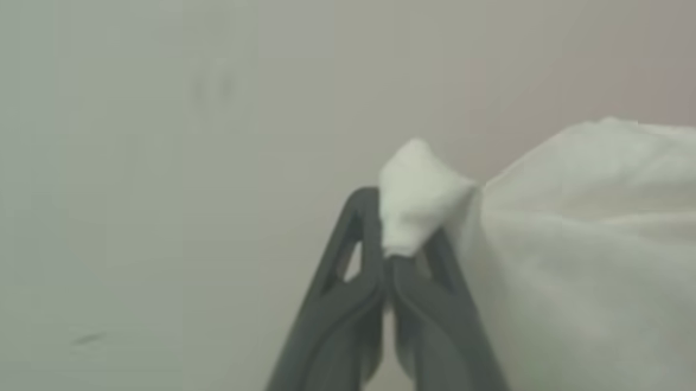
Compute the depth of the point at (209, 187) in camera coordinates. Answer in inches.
12.1 inches

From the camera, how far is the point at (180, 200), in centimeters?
30.8 centimeters

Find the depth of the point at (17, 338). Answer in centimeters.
31.7 centimeters

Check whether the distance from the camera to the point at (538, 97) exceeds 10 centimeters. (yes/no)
Yes

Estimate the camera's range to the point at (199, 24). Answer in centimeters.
28.6 centimeters

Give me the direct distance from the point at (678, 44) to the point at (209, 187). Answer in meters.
0.277 meters

